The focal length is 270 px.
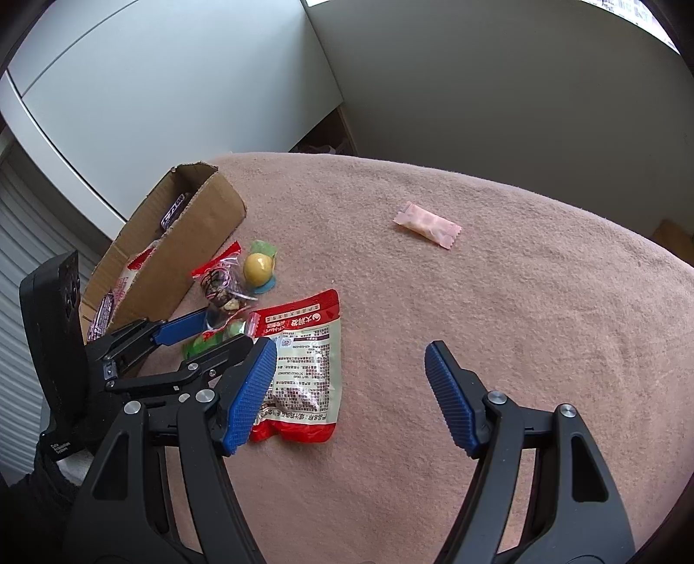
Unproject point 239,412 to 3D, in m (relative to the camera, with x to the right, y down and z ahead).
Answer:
(-0.034, 0.044, 0.072)

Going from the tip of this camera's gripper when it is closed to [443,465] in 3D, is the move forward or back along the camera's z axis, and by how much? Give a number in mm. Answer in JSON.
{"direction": "back", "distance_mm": 20}

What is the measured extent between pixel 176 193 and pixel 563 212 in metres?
0.45

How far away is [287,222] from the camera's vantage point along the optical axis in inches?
9.41

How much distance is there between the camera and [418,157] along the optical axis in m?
0.70

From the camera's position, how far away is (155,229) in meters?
0.31

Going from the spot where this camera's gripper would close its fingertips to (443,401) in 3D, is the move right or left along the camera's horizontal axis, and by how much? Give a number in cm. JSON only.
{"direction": "right", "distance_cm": 3.5}

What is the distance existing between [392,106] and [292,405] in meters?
0.70

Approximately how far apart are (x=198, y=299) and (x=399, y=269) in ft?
0.62

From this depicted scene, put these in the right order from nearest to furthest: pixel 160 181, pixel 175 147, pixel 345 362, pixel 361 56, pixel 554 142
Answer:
pixel 345 362
pixel 160 181
pixel 175 147
pixel 554 142
pixel 361 56

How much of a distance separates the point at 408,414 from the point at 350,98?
0.75 meters

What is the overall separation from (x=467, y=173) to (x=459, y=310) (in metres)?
0.63

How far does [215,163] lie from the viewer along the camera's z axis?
0.38 meters

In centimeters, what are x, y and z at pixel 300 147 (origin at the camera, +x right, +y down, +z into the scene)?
(-14.7, -40.0, 76.8)

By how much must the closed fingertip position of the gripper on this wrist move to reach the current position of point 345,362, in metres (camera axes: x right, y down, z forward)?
(-0.002, 0.018, 0.030)

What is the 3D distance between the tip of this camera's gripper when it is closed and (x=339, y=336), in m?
0.03

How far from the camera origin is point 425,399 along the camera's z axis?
132mm

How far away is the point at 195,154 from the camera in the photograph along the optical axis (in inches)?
15.81

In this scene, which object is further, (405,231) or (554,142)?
(554,142)

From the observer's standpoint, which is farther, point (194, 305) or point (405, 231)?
point (194, 305)

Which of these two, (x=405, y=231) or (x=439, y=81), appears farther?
(x=439, y=81)

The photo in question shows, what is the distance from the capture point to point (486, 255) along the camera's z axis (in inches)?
6.39

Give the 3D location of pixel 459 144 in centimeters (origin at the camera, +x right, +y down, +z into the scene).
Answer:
(28.5, -33.0, 57.9)

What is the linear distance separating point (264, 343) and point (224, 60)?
54.4 centimetres

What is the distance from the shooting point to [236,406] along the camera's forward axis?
0.07m

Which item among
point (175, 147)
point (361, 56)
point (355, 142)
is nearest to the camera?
point (175, 147)

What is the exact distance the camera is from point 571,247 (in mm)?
140
